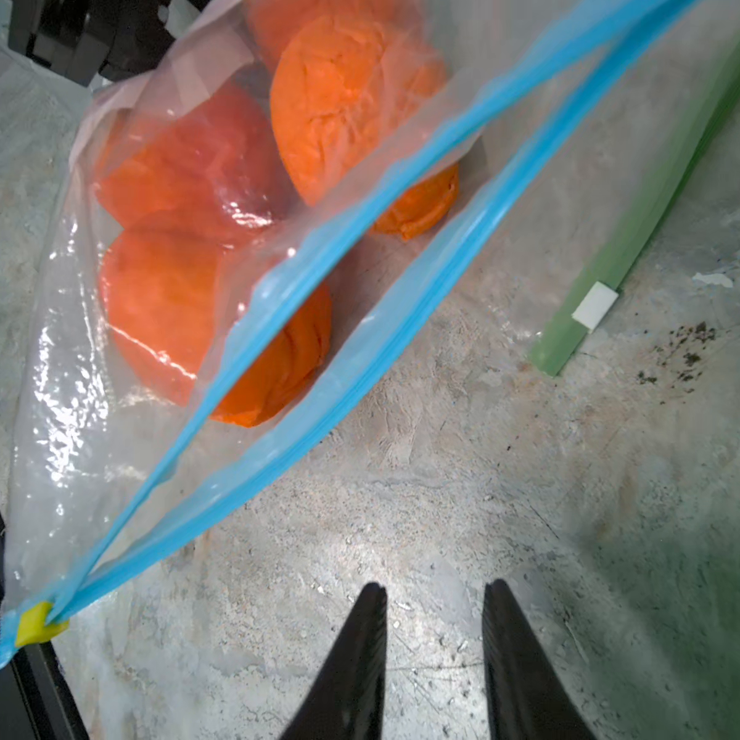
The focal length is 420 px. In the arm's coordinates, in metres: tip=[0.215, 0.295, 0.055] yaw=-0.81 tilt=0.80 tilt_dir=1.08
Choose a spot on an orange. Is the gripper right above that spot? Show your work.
Orange: at (358, 73)
Where the gripper would land: (472, 569)
Gap right in the image ≈ -0.017 m
Gap up in the image ≈ 0.134 m
Image right, in the arm's axes = (cos(yaw), sin(yaw)) = (cos(-0.81), sin(-0.81)) = (0.689, -0.724)
Image up, in the arm's axes = (-sin(yaw), cos(yaw)) = (0.724, 0.689)
Move = gap right × image right + gap up × image up = -0.017 × (0.689, -0.724) + 0.134 × (0.724, 0.689) = (0.085, 0.105) m
Goal = tip + move = (0.215, 0.295) + (0.085, 0.105) = (0.300, 0.400) m
Length of the move = √(0.085² + 0.105²) = 0.135 m
Lined up (within 0.02 m)? 0.135 ≥ 0.02, so no
